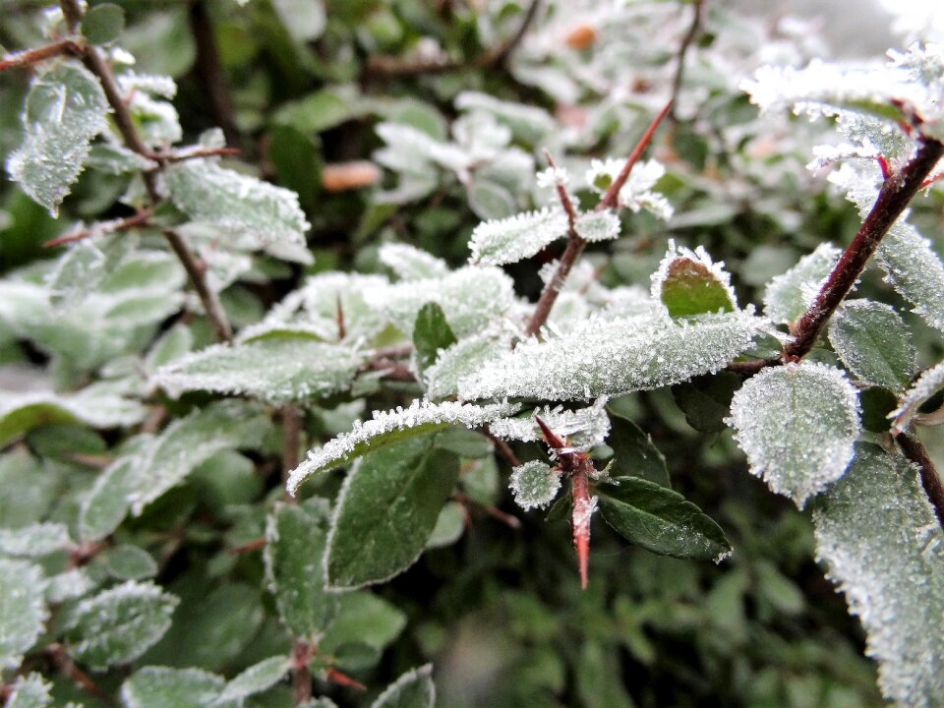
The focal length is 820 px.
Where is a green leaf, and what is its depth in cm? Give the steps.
Position in the image: (394, 434)
Edges: (292, 471), (518, 406)
Size in the image = √((518 - 292)² + (471 - 406)²) = 235 px
Actual size ≈ 2.3 cm
Distance from the camera = focal length × actual size / size in the image = 820 × 2.3 / 235 = 8.0 cm
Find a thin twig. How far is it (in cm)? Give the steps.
Position in the image: (103, 228)
Edges: (43, 245), (153, 214)
Size in the image = √((153 - 43)² + (245 - 214)²) = 114 px
Actual size ≈ 1.5 cm
Distance from the camera = focal length × actual size / size in the image = 820 × 1.5 / 114 = 10.8 cm
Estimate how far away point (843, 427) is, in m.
0.076
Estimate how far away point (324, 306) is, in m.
0.125
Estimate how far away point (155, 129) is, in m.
0.114
